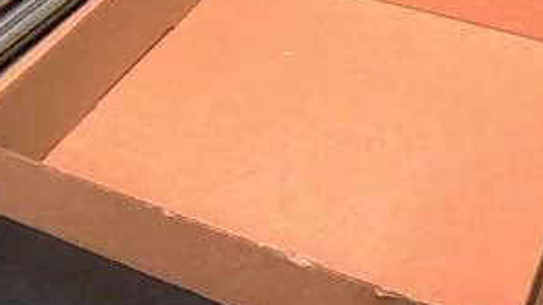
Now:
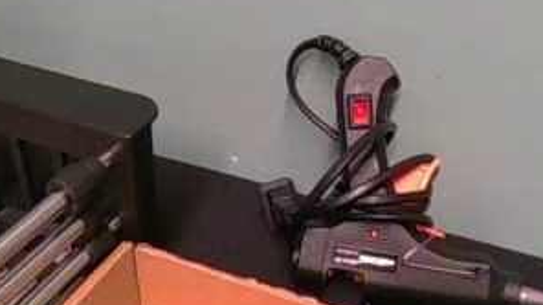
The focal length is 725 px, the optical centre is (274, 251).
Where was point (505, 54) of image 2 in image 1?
out of view
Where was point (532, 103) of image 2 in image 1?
out of view
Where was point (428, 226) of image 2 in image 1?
out of view
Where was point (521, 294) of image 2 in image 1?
out of view
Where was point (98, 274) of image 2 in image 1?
out of view
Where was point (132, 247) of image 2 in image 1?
out of view
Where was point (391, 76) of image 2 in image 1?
out of view
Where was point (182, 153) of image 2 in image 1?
out of view
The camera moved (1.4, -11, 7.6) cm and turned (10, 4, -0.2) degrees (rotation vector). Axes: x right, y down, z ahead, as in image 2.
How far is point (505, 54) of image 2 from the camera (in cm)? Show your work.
In image 1: out of view, so can't triangulate
Depth: about 30.7 cm
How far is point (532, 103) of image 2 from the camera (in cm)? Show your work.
In image 1: out of view, so can't triangulate
Depth: about 31.5 cm
